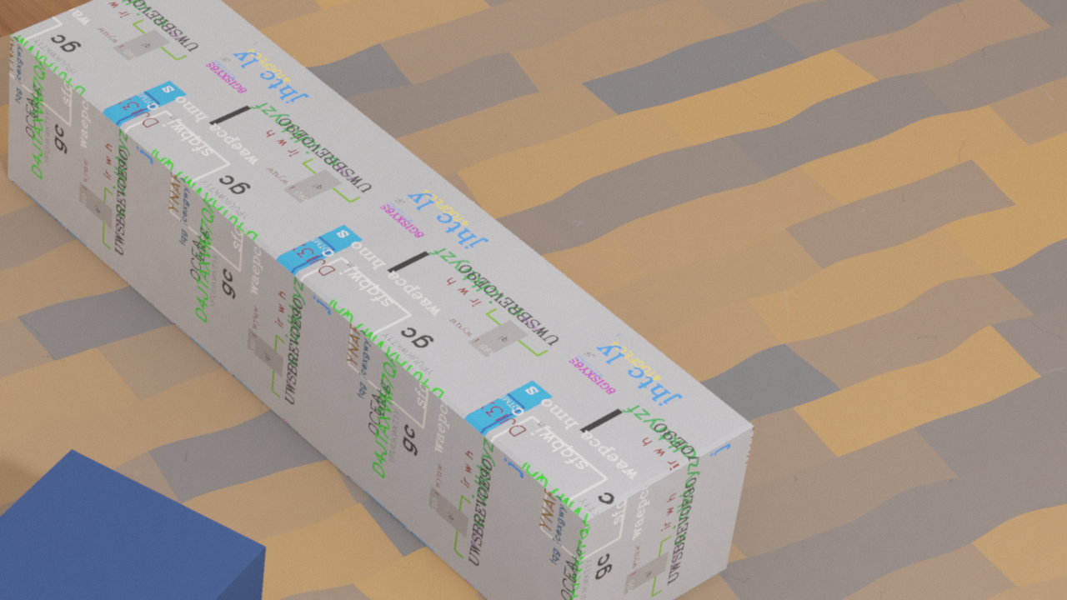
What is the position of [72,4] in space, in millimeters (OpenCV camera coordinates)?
(-226, -145, 1817)

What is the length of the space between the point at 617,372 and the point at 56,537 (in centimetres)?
11.8

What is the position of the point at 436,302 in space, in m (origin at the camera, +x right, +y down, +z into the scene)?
(-0.019, 0.001, 0.727)

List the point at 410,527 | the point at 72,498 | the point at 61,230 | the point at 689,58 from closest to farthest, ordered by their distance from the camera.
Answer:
the point at 72,498
the point at 410,527
the point at 61,230
the point at 689,58

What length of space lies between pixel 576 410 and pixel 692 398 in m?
0.023

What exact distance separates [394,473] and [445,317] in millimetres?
33

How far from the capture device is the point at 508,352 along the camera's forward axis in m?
0.718

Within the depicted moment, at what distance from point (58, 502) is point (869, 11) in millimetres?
291

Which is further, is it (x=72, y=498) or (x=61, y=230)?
(x=61, y=230)

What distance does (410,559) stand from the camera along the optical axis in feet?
2.394

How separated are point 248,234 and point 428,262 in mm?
36

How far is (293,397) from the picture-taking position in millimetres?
748

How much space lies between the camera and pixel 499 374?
71.3cm

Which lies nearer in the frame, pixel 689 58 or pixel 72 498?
pixel 72 498

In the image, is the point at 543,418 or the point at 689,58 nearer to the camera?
the point at 543,418

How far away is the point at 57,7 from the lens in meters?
1.829

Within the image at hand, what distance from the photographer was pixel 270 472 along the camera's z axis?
74.4 centimetres

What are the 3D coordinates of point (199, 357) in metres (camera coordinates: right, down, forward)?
(-0.069, 0.012, 0.768)

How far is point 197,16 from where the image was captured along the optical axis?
0.789 metres

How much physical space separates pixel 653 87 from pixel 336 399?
0.152 metres

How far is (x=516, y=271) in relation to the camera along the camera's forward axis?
2.417ft

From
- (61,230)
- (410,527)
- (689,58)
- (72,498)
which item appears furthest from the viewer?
(689,58)

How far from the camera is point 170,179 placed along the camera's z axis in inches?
29.59
